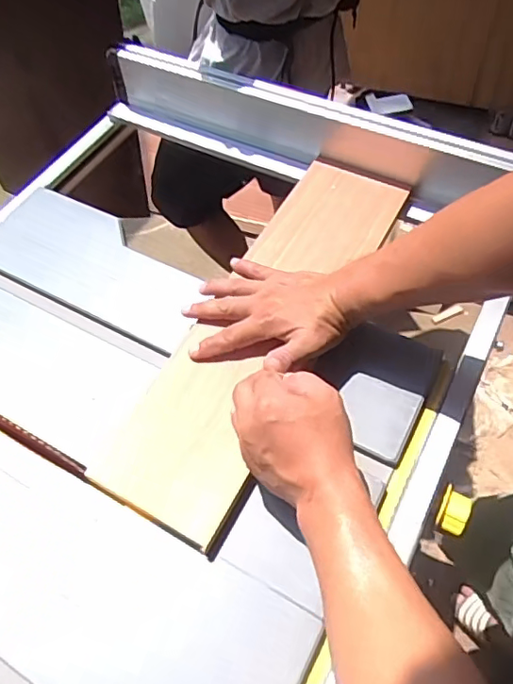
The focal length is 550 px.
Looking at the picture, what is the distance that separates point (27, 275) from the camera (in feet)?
2.19

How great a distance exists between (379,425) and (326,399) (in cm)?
12.4

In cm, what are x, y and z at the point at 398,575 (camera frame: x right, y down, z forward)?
(8.9, 14.7, 35.2)

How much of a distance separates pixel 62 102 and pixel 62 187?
48.6 cm

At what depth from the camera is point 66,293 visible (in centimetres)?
64.8

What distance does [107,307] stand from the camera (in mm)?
635

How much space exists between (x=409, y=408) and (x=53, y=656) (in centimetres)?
37.6

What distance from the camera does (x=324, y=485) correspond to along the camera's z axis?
1.327ft

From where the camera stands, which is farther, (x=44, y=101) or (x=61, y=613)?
(x=44, y=101)

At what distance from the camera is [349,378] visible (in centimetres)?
56.3

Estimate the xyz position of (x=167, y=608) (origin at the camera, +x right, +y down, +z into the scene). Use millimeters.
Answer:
(-74, 220, 459)

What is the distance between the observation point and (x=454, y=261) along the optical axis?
0.43 m

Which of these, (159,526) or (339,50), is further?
(339,50)

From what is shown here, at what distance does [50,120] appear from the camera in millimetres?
1328

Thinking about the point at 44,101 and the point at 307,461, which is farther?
the point at 44,101

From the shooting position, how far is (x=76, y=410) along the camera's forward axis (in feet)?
1.84

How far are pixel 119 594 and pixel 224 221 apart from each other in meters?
0.98

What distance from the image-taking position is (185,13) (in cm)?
123.2

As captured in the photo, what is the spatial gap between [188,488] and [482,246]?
319 mm

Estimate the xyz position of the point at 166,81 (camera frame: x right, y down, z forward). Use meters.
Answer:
(-0.128, -0.370, 0.771)

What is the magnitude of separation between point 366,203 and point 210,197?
25.18 inches

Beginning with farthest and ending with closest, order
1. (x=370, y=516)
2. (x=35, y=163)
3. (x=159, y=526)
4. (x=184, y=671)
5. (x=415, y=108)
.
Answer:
(x=415, y=108), (x=35, y=163), (x=159, y=526), (x=184, y=671), (x=370, y=516)

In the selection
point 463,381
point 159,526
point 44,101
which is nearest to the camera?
point 159,526
